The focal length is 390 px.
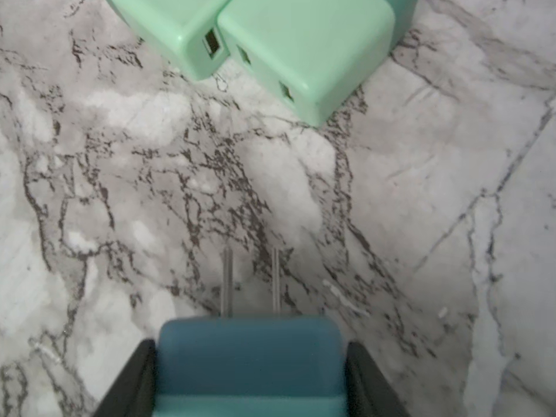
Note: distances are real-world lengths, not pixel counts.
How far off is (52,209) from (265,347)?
0.292 ft

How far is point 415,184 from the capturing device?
0.116 m

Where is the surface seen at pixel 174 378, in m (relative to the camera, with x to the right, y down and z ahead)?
(-0.021, 0.031, 0.084)

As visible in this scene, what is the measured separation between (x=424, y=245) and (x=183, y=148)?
7.9cm

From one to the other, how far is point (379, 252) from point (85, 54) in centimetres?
12.4

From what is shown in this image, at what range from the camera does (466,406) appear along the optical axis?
4.20 inches

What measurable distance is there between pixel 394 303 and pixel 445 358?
0.017m

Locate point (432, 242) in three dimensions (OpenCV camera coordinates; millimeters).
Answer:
(42, 8, 114)

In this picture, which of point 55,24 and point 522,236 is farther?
point 55,24

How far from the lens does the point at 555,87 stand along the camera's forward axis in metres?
0.117

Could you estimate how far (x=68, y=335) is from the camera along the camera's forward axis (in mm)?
121

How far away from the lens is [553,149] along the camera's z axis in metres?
0.114

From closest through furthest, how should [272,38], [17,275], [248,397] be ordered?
[248,397] → [272,38] → [17,275]

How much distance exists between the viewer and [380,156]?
0.391 ft

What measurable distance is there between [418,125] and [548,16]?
54 mm

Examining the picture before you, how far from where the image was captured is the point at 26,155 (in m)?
0.134

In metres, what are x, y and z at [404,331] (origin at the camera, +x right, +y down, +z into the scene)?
(0.033, 0.029, 0.111)

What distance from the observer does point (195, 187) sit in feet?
0.411

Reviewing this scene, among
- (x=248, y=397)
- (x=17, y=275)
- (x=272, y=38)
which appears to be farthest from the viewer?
(x=17, y=275)

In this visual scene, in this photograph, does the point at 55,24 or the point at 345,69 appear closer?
the point at 345,69

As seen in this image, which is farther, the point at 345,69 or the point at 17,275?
the point at 17,275

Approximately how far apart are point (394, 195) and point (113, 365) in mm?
93

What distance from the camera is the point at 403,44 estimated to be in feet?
0.408
